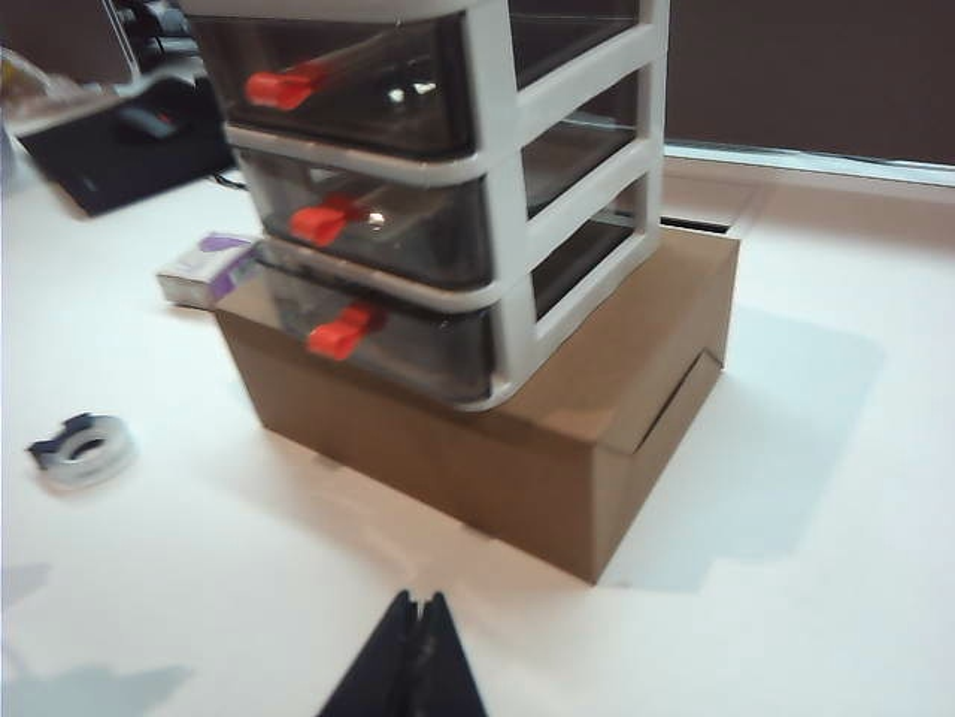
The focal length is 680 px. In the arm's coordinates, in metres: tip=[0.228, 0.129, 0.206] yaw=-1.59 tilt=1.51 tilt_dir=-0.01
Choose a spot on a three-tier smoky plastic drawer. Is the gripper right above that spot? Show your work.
Three-tier smoky plastic drawer: pixel (448, 194)
Where the gripper would land: below the picture
Error right in the picture ≈ -0.008 m
Error up in the picture ≈ 0.158 m
Picture right, in the arm's axes = (cos(yaw), sin(yaw)) = (cos(-1.59), sin(-1.59)) = (-0.019, -1.000)
Picture up, in the arm's axes = (-sin(yaw), cos(yaw)) = (1.000, -0.019)
Move = error right × picture right + error up × picture up = -0.008 × (-0.019, -1.000) + 0.158 × (1.000, -0.019) = (0.158, 0.005) m
Goal = tip + move = (0.228, 0.129) + (0.158, 0.005) = (0.386, 0.134) m
Length of the move = √(0.158² + 0.005²) = 0.158 m
Lined up (within 0.02 m)? 0.158 ≥ 0.02, so no
